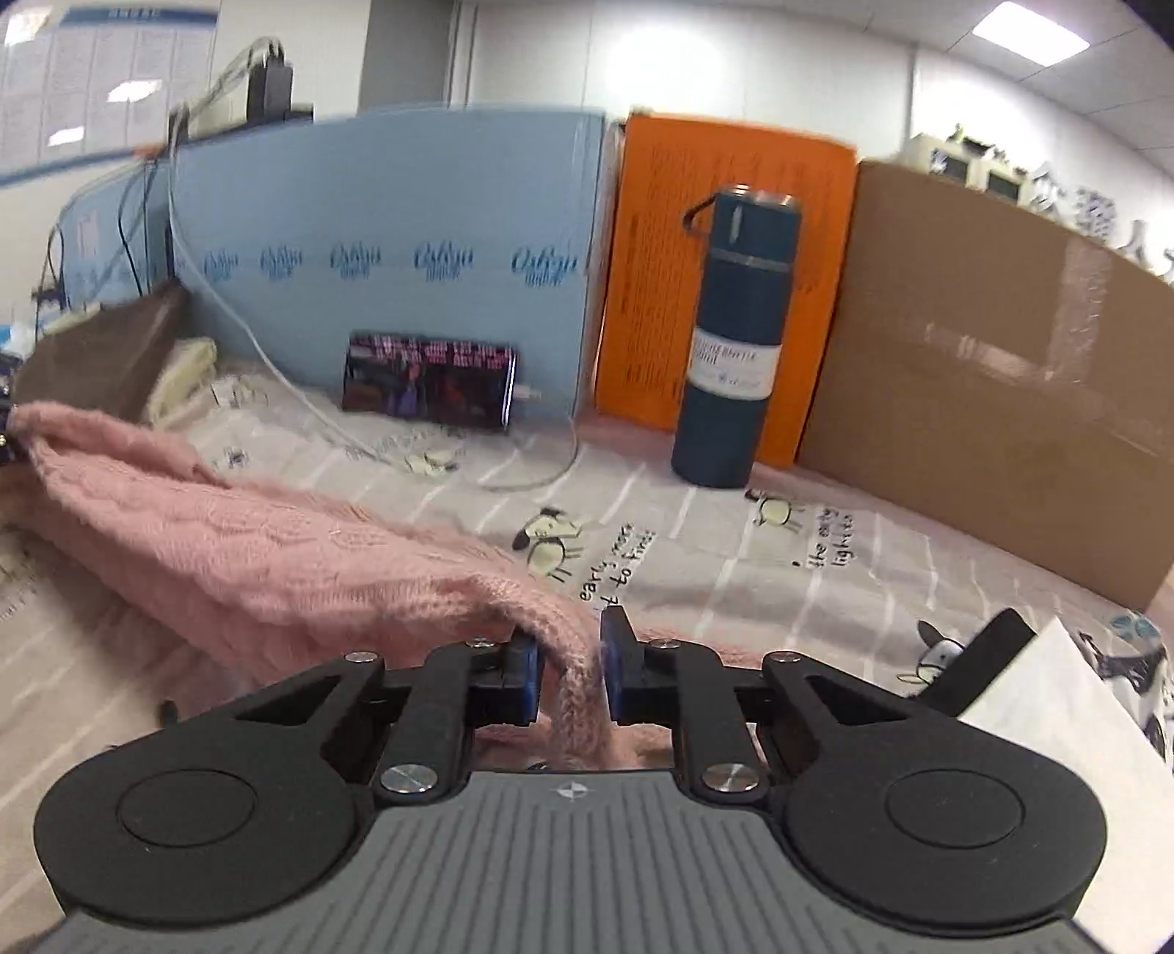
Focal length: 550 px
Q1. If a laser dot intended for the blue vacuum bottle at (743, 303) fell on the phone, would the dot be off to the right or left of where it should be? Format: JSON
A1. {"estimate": "left"}

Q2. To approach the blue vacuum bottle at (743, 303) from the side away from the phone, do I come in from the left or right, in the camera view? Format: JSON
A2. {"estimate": "right"}

